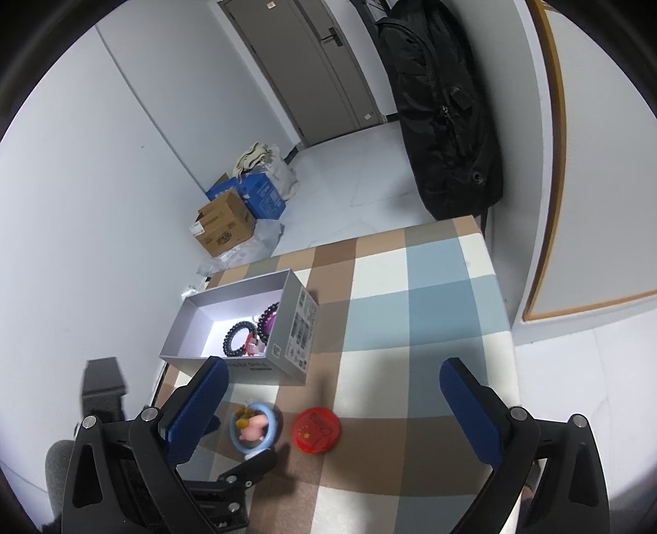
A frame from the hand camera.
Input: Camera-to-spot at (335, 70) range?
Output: 1.643 meters
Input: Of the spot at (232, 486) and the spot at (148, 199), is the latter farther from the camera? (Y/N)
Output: Y
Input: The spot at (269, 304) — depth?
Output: 0.290 meters
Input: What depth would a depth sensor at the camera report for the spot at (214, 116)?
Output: 1.294 meters
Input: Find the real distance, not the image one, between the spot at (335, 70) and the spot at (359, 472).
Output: 2.530 meters
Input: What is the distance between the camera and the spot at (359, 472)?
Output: 0.151 meters
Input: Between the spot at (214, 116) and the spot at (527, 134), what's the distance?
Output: 1.798 meters
